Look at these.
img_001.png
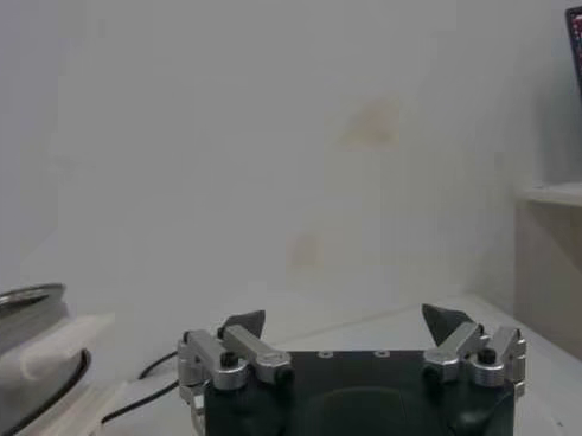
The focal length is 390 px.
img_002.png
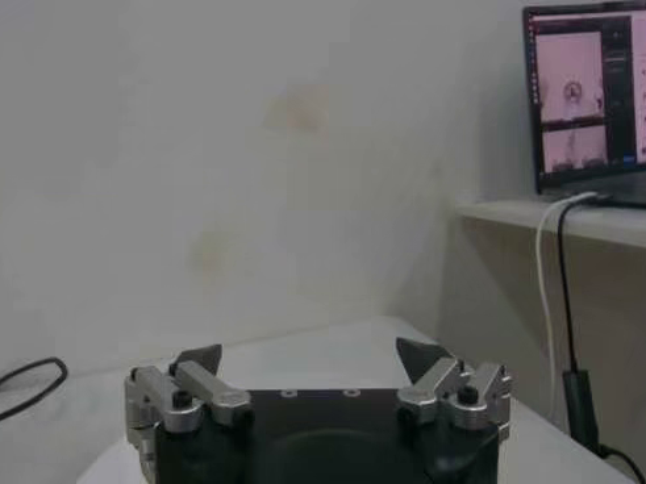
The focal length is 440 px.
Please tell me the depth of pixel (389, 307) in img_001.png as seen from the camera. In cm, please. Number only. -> 67.4
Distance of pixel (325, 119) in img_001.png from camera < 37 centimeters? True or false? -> false
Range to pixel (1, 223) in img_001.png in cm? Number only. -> 64.6
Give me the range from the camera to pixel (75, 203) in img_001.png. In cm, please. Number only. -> 64.2
